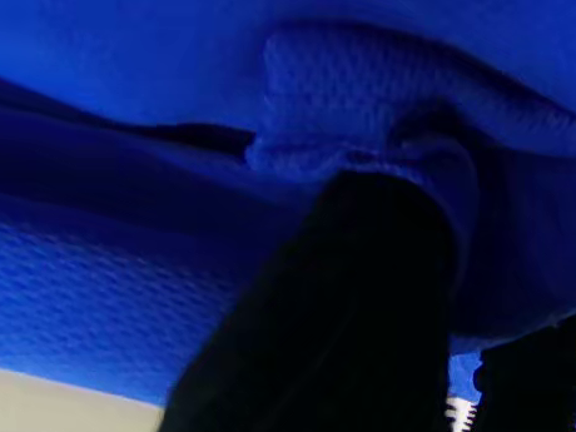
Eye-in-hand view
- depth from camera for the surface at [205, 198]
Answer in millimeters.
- About 128 mm.
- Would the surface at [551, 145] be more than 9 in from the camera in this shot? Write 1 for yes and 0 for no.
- 0
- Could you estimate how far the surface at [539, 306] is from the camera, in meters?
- Maybe 0.099 m.
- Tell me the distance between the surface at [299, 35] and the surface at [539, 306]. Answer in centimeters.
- About 5.2 cm apart.
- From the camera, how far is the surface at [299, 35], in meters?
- About 0.097 m from the camera.
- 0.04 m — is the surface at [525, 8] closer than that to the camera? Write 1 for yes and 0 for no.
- 0
